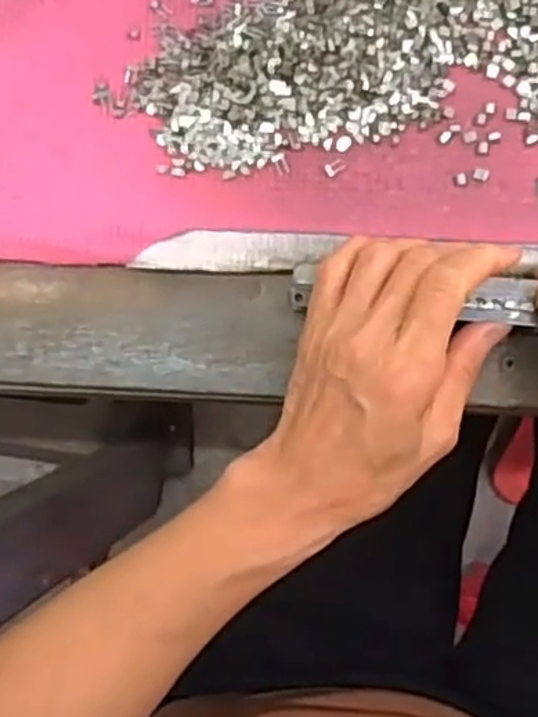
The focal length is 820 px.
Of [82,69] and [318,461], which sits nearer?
[318,461]

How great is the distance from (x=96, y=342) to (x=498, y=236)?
8.01 inches

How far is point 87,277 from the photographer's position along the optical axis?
423 millimetres

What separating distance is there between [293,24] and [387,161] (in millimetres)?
83

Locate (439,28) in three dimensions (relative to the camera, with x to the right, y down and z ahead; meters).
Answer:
(0.085, -0.165, 0.389)

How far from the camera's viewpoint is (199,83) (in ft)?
1.32

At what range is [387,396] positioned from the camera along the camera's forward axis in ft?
1.07

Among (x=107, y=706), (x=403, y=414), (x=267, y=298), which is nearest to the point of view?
(x=403, y=414)

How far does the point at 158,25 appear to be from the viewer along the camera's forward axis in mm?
414

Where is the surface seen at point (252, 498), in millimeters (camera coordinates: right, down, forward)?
(-6, 58, 362)

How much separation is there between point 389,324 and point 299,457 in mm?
68

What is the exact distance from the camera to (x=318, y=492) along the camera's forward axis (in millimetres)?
349

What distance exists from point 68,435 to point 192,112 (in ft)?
2.58

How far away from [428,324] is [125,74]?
0.689ft

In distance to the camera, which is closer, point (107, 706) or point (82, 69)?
point (107, 706)

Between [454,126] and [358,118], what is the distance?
4.8cm

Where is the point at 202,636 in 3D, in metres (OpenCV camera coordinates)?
(-0.026, 0.115, 0.369)

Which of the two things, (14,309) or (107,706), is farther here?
(14,309)

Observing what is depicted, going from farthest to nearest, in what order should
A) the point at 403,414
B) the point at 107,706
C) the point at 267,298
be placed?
the point at 267,298
the point at 107,706
the point at 403,414

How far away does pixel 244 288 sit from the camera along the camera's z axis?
40.8 cm

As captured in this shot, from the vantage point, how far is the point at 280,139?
40.0cm

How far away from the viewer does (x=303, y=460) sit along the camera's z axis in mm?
350

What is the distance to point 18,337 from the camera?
41.8 centimetres
